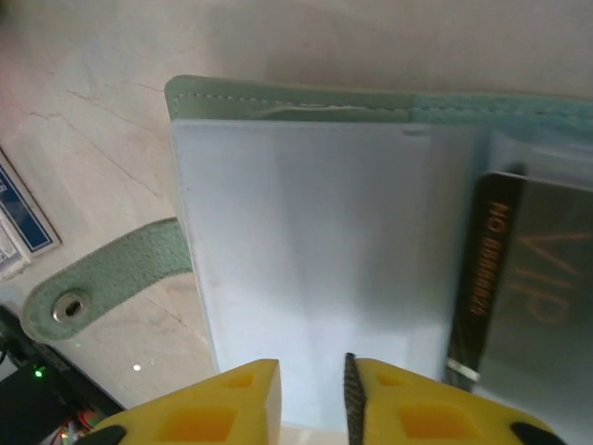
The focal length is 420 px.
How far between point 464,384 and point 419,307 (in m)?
0.021

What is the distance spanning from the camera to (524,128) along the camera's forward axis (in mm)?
74

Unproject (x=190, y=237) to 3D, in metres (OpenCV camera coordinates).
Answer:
(-0.026, 0.004, 0.102)

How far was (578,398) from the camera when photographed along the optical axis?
8.2cm

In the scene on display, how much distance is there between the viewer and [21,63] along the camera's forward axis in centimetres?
17.7

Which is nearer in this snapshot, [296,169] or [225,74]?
[296,169]

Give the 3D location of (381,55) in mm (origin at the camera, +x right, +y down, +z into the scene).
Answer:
(18, -35, 88)

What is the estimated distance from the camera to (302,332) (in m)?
0.108

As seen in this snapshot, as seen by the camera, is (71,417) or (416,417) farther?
(71,417)

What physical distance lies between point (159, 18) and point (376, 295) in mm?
97

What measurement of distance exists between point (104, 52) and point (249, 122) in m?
0.087

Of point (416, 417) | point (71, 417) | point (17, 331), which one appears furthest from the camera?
point (17, 331)

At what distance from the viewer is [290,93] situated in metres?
0.088

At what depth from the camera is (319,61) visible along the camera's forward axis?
0.097 meters

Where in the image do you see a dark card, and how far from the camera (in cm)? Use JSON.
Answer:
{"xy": [571, 285], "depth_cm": 7.0}

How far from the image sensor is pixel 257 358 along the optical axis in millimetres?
118

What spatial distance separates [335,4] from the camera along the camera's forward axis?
0.291ft

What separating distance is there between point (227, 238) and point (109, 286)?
0.048 metres
